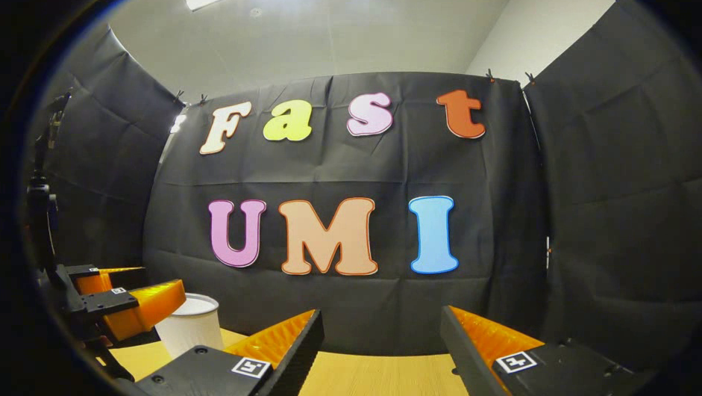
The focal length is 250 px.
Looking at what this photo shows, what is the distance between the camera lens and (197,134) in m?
1.045

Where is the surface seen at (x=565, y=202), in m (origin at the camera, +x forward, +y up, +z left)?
(0.603, -0.009, -0.760)

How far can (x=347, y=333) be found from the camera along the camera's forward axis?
0.684 m

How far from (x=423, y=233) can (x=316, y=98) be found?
2.561 feet

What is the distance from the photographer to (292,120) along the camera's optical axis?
96.3 cm

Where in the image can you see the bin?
(191, 324)

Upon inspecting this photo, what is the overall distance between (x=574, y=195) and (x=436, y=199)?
0.519 m

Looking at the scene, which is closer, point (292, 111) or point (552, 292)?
point (552, 292)

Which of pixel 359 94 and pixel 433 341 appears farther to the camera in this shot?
pixel 359 94

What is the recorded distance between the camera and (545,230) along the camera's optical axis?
663 mm

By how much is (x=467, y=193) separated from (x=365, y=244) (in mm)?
402

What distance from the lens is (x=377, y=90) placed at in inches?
37.22

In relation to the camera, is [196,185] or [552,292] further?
[196,185]

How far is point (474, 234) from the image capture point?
0.705 m

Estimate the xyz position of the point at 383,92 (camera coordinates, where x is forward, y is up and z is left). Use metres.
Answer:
(0.935, 0.518, -0.128)

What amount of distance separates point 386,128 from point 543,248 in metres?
0.795

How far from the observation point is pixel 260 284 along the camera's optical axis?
773mm

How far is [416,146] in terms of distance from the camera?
0.830 m
